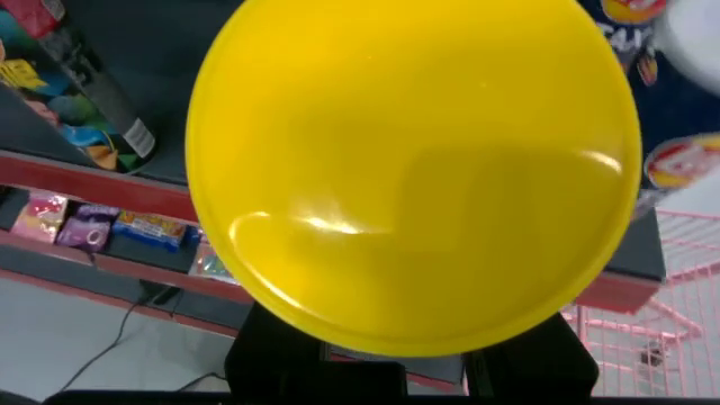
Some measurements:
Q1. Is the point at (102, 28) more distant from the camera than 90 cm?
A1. no

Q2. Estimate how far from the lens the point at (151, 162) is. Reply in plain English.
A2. Approximately 37.9 cm.

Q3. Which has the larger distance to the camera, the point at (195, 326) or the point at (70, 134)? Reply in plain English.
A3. The point at (195, 326) is further away.

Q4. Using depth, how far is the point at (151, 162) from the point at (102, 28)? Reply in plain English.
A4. It comes to 26.4 cm.

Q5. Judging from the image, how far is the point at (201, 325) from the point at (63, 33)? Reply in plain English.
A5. Around 105.6 cm.

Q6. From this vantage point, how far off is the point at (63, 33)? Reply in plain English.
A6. It's roughly 27.1 cm from the lens.

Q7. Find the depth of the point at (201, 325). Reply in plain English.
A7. The point at (201, 325) sits about 115.6 cm away.

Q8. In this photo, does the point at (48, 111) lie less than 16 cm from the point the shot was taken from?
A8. no

